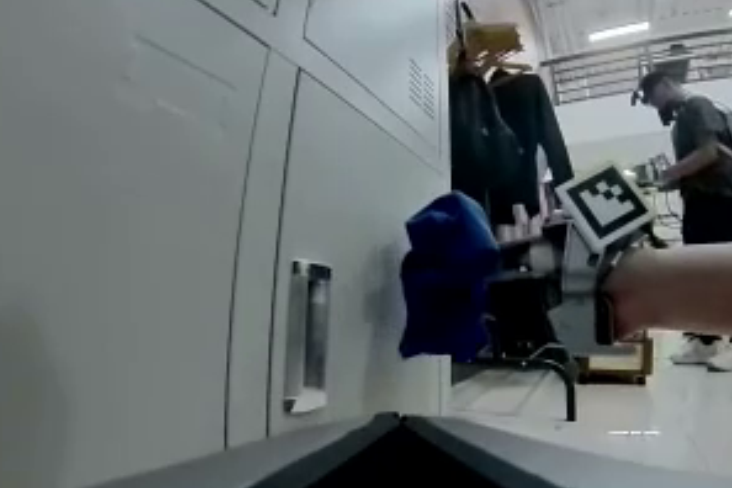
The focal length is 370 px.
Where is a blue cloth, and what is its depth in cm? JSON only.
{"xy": [454, 255], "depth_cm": 30.9}
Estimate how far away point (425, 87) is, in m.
0.46
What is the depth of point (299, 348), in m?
0.24
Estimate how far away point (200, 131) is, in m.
0.20
